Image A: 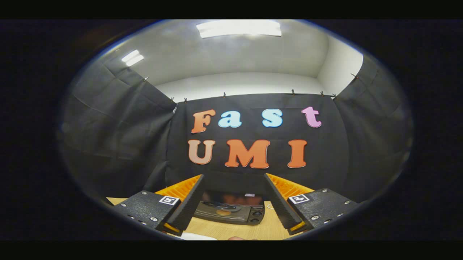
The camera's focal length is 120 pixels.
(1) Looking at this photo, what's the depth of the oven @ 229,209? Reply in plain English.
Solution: The depth is 39.8 centimeters.
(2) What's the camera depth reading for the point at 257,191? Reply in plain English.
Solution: Around 84.6 centimeters.
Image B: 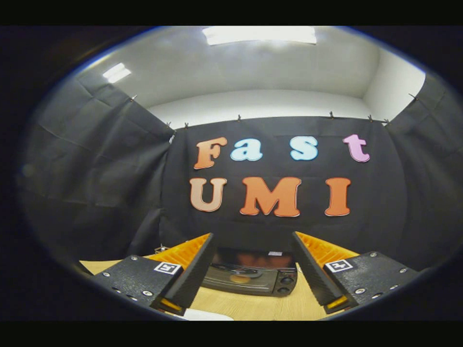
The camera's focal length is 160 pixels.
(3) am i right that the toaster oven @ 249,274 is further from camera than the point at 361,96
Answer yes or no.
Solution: no
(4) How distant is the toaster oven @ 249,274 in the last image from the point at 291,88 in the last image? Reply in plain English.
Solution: Looks like 304.0 centimeters.
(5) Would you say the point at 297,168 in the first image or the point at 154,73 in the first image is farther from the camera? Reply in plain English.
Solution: That's the point at 154,73 in the first image.
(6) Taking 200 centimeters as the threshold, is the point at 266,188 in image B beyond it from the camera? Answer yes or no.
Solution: no
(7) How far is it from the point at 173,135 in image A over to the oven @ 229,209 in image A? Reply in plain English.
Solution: roughly 103.8 centimeters
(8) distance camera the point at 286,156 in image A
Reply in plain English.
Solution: Close to 91.4 centimeters.
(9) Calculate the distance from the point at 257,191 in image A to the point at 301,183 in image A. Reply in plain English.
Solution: Straight line: 37.6 centimeters.
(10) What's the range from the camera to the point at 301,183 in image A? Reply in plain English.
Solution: 80.5 centimeters or so.
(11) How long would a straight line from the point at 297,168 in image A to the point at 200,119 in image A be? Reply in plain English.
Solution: About 107.8 centimeters.
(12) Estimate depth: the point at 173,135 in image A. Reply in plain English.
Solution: 114.8 centimeters from the camera.
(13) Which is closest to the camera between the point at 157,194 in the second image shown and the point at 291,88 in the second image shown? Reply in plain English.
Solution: The point at 157,194 in the second image shown sits closer.
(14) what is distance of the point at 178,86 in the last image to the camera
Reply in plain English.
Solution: It's about 234.0 centimeters away.
